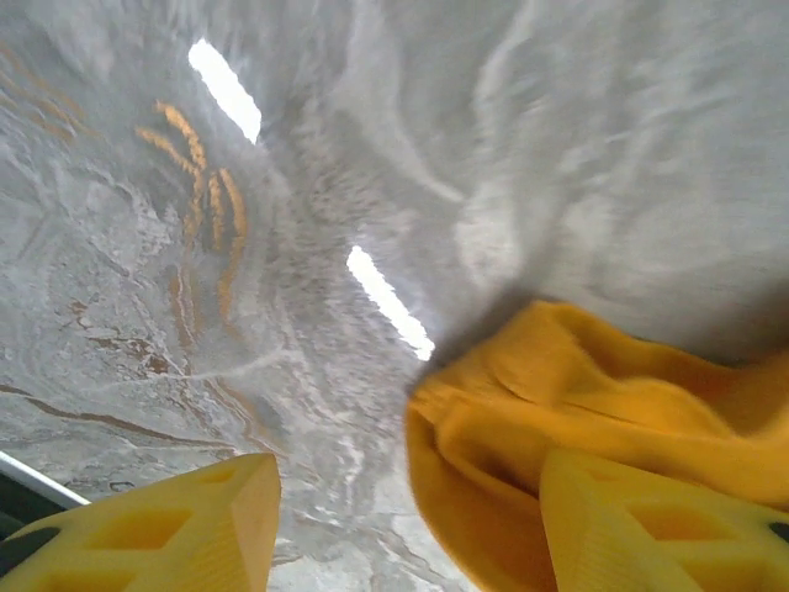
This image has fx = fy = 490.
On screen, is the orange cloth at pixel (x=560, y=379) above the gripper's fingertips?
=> yep
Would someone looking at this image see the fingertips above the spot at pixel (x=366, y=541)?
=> yep
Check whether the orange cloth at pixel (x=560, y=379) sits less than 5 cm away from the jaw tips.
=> yep
